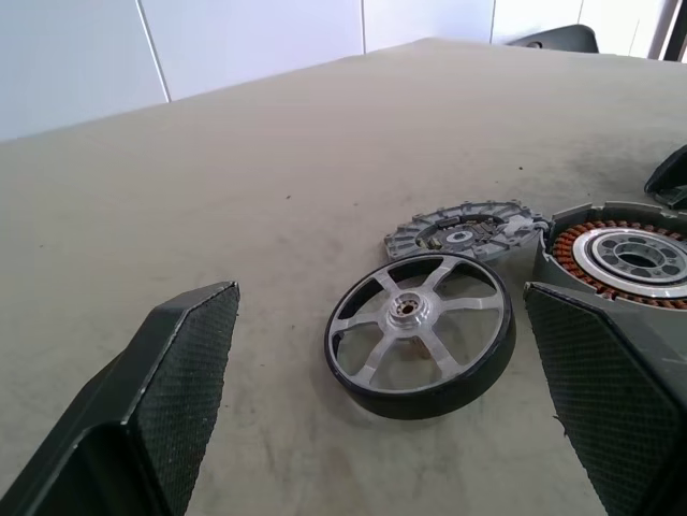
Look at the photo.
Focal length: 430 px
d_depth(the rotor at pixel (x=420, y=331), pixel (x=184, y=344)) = 100 mm
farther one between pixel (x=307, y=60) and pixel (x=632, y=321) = pixel (x=307, y=60)
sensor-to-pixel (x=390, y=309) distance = 185 mm
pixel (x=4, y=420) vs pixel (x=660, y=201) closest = pixel (x=4, y=420)
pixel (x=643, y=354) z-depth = 64 mm
